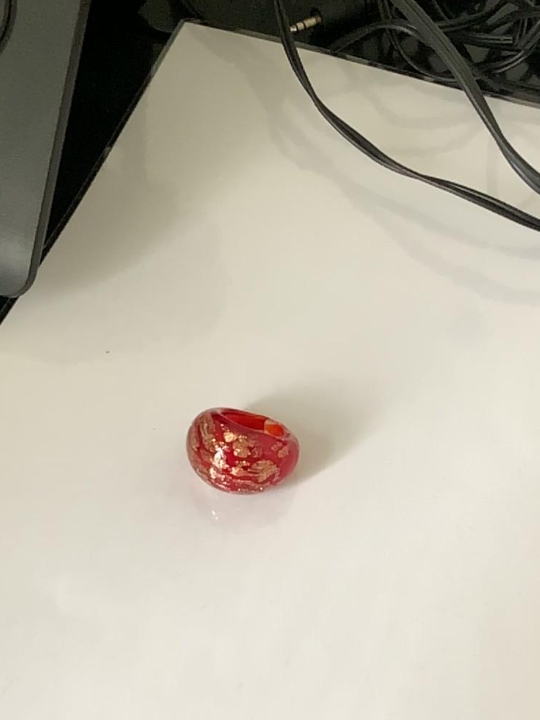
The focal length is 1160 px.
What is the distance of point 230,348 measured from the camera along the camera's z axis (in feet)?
1.07

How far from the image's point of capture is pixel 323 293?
0.34 meters

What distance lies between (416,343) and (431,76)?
0.30ft

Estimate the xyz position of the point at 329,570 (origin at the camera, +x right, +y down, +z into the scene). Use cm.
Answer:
(1, 5, 28)

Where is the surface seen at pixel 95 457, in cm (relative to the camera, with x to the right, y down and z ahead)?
(-5, 3, 30)

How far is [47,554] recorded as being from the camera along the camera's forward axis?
28 cm

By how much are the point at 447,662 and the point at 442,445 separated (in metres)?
0.06

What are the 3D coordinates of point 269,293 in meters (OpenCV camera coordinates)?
(0.00, -0.02, 0.34)

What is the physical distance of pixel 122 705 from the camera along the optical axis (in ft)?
0.85

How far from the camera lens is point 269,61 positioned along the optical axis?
399 millimetres

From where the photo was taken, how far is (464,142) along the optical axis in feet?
1.24

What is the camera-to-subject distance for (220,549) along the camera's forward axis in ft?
0.93

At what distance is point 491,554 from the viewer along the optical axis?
28 cm

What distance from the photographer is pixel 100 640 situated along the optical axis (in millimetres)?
267
